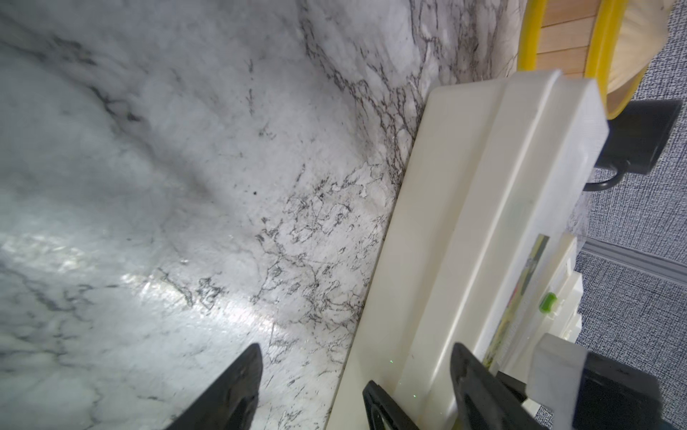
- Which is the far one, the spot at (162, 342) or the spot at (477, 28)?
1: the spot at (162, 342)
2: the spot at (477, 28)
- 2
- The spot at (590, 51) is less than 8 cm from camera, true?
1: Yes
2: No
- 2
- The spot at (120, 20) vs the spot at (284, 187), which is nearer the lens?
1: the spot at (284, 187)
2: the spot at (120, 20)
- 2
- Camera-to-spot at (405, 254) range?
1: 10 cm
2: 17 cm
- 2
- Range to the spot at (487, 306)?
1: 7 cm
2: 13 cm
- 2
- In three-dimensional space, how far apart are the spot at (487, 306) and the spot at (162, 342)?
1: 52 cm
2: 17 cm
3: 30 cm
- 2
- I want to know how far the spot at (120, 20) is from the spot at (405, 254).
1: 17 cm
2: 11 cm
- 1
